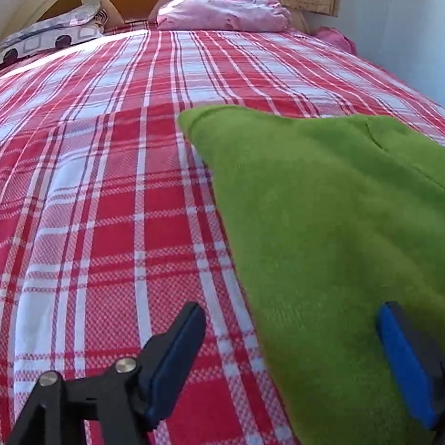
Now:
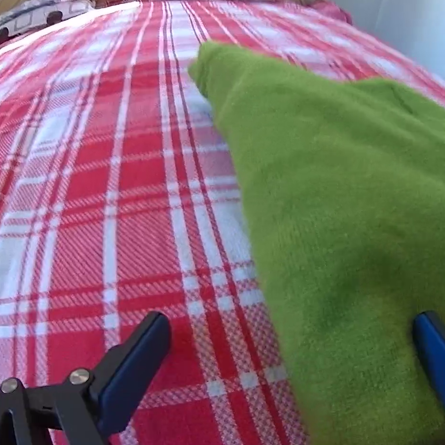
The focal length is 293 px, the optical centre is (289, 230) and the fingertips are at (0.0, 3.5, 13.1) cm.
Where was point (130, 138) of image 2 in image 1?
[151, 192]
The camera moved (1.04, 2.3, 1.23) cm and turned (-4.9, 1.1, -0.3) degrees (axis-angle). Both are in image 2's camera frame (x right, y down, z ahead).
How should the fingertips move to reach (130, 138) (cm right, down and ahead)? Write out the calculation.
In image 1: (151, 192)
Lens distortion: too large to triangulate
Depth by eye ~ 20.0 cm
Right of the camera ~ -12.6 cm
Down from the camera ~ -7.3 cm
Offset = (right, down, depth) - fingertips = (-12.6, -7.3, 20.0) - (0.0, 3.5, 13.1) = (-12.6, -10.8, 6.9) cm
Between the fingers? no
